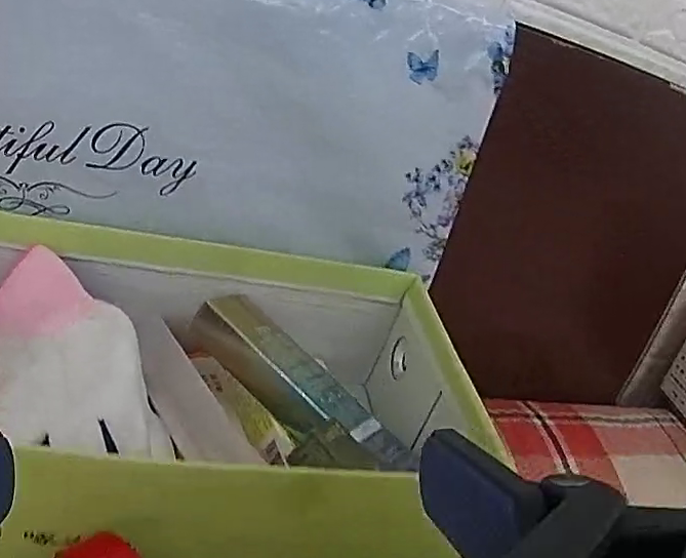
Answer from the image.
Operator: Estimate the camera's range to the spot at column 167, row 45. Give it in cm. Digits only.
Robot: 34.6
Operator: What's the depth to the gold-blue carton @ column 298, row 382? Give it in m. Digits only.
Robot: 0.373
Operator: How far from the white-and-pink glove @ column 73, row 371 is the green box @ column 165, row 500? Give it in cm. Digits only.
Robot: 8.1
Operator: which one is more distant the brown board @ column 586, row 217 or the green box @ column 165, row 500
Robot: brown board
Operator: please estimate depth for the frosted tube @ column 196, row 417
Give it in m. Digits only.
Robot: 0.341
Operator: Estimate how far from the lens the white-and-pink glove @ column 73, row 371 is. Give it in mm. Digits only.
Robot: 320
